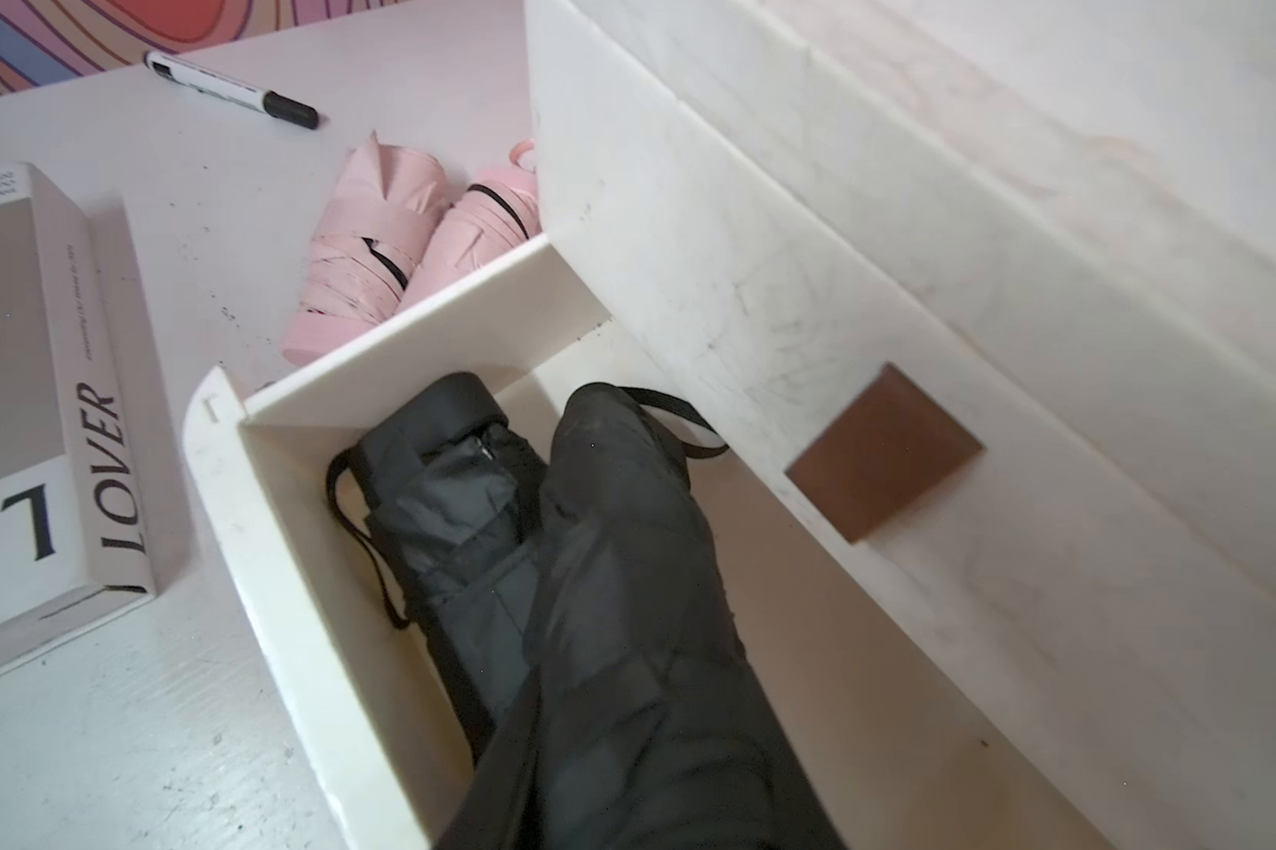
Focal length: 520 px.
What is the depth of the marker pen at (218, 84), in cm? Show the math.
Real size ≈ 14.4 cm
Edges: (143, 58), (318, 120)
Apparent size = √((318 - 143)² + (120 - 58)²) = 186 px
Depth = focal length × real size / apparent size = 520 × 14.4 / 186 = 40.3 cm
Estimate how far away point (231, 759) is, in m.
0.229
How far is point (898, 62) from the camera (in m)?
0.074
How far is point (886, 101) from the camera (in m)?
0.071
